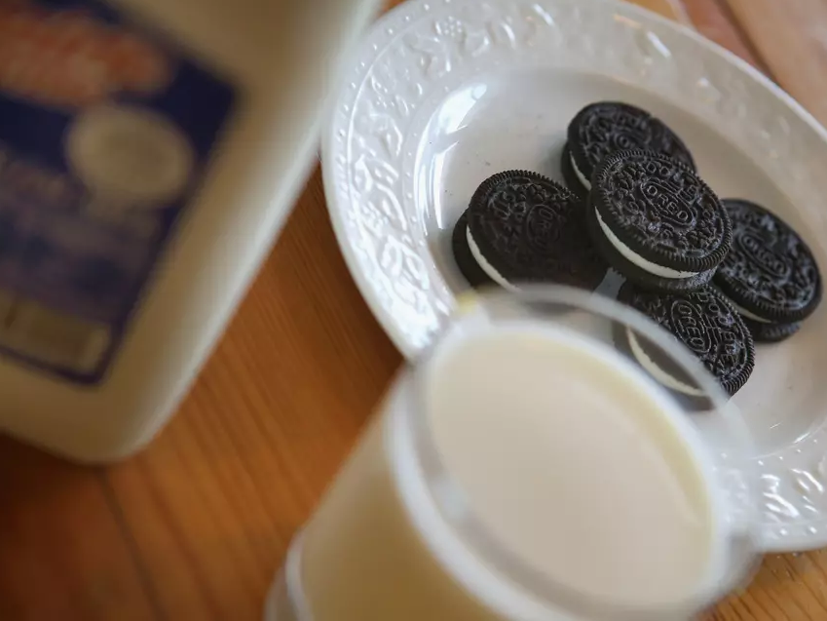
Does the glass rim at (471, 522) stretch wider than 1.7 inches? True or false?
true
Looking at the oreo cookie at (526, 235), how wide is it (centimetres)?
Somewhere near 4.4 centimetres.
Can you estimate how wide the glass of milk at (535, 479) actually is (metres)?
Looks like 0.070 metres.
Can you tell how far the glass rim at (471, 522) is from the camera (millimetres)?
The camera is 252 millimetres from the glass rim at (471, 522).
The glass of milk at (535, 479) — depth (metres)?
It's roughly 0.270 metres from the lens.
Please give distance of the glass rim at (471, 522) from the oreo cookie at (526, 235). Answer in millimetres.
roughly 147 millimetres
